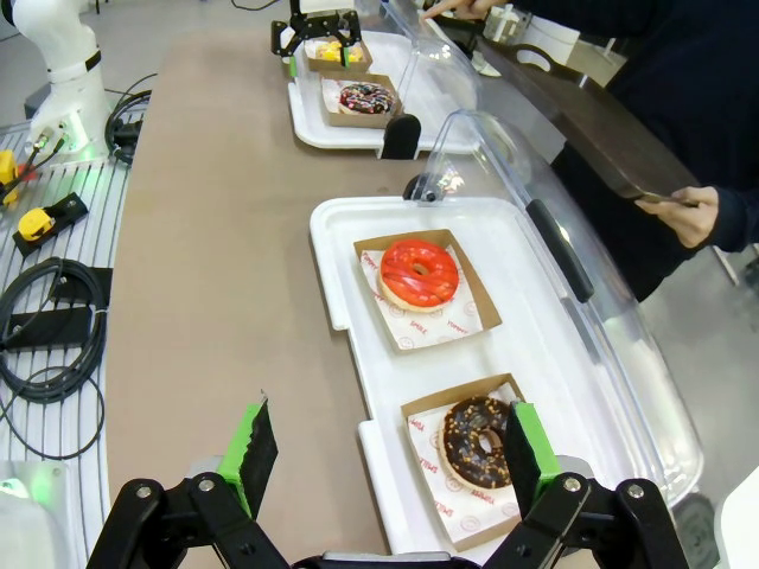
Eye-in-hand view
Question: Is the red-glazed donut @ 418,269 too wide to go between the gripper's fingers at their full opening of 4 centimetres? Reply YES or NO.
Answer: YES.

Question: vertically in the picture, does the red-glazed donut @ 418,269 go down or up to reach the chocolate donut @ 472,420?
Answer: Down.

